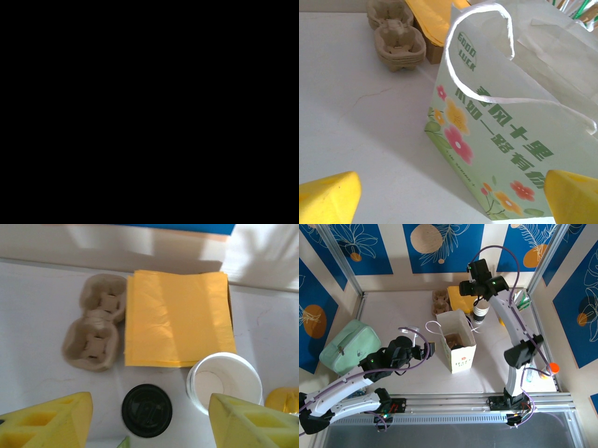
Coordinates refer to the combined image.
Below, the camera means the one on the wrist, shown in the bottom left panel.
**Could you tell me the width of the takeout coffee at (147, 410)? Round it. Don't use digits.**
Nine centimetres

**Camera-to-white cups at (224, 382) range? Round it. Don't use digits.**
Thirty-three centimetres

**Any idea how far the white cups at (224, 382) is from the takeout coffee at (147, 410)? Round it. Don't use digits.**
Fifteen centimetres

